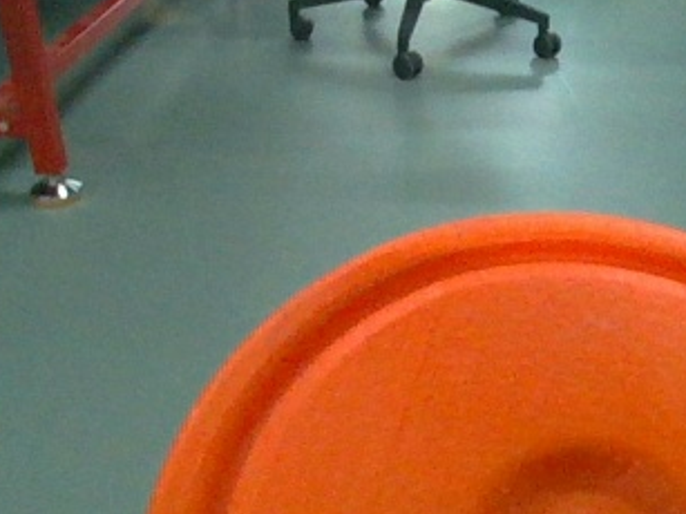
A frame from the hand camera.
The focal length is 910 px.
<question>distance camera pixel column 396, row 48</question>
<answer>Looks like 214.3 cm.</answer>
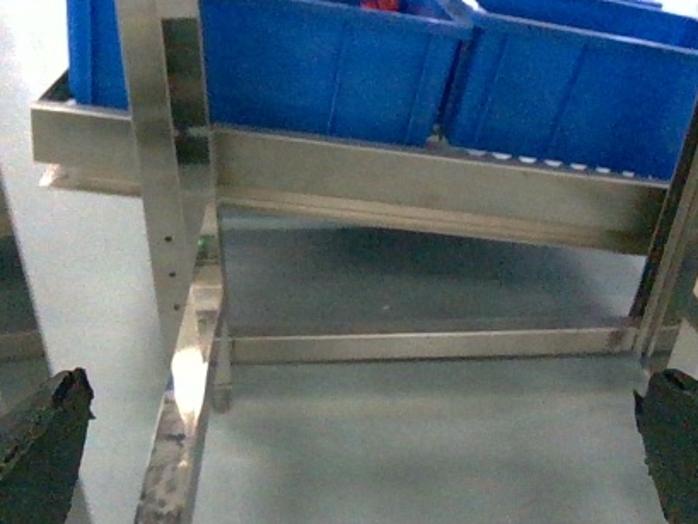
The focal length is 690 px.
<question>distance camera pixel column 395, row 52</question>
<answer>Looks like 80.3 cm.</answer>
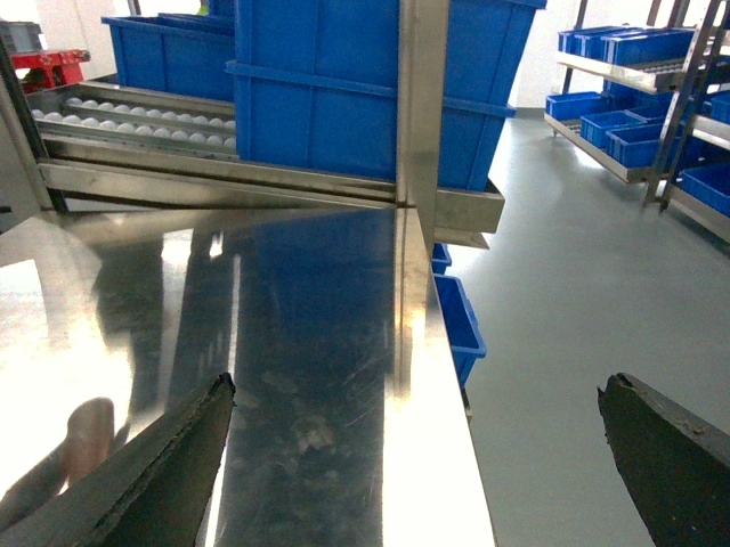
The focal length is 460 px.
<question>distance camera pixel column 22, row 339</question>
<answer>Looks like 44.7 cm.</answer>
